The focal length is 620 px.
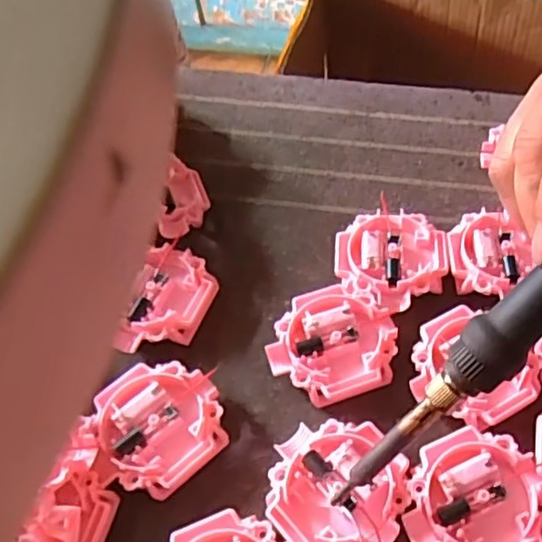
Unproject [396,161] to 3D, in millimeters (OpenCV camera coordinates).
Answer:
(71, -61, 345)

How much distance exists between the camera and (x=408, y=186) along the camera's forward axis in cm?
33.2

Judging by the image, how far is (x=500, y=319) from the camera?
185mm

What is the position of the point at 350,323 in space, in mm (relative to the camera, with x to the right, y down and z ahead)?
(36, 23, 271)

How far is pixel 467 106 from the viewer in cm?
36.2

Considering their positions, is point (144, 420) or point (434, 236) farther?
point (434, 236)

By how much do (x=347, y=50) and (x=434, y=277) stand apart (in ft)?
1.758

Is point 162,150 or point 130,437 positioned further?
point 162,150

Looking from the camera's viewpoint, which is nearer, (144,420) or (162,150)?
(144,420)

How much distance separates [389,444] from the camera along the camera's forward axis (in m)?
0.210

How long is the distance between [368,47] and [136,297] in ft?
1.818

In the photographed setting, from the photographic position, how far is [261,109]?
0.383 metres

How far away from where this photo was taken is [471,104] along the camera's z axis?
1.194ft

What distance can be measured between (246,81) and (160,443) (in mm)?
233

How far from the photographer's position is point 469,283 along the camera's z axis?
277 millimetres

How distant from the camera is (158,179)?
1.104ft

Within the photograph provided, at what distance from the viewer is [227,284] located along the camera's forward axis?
1.020ft

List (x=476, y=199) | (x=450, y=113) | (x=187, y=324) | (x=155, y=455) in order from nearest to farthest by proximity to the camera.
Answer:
(x=155, y=455) < (x=187, y=324) < (x=476, y=199) < (x=450, y=113)

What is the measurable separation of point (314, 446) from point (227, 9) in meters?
1.342

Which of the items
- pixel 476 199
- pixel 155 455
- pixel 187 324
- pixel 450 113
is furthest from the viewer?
pixel 450 113

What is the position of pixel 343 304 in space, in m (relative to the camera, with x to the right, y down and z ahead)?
(0.034, 0.015, 0.276)

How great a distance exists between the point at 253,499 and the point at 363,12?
0.625 m

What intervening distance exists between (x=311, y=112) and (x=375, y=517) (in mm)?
240
